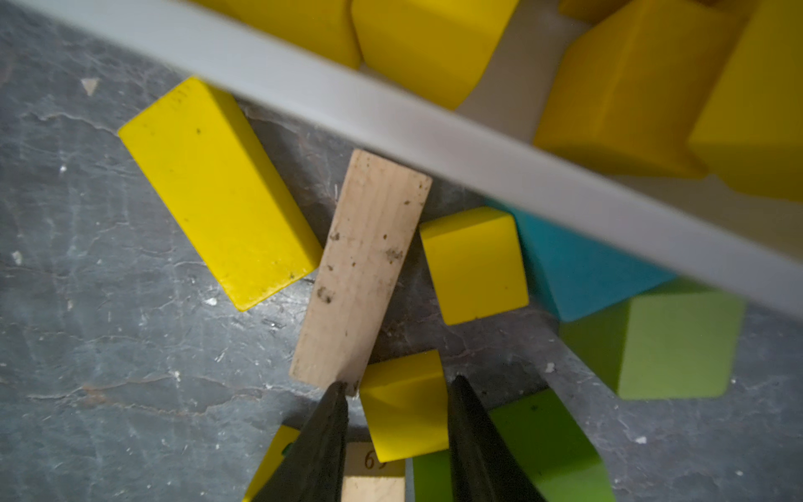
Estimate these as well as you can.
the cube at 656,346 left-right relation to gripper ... Right.
